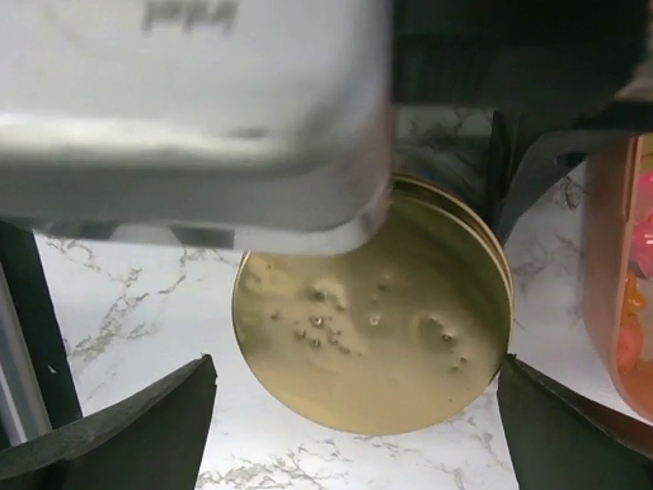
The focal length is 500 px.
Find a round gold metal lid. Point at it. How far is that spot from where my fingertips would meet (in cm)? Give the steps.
Where the fingertips would meet: at (353, 375), depth ≈ 14.9 cm
Round gold metal lid: at (377, 339), depth ≈ 14.5 cm
Forward = object depth - fingertip depth = 14.5 - 14.9 = -0.4 cm
Right of the fingertips ≈ 0.7 cm
Down from the fingertips ≈ -1.1 cm
Total distance = √(forward² + right² + down²) = √((-0.4)² + 0.7² + (-1.1)²) = 1.4 cm
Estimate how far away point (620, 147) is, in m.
0.148
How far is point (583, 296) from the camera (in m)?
0.202
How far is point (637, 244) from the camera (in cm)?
18.0
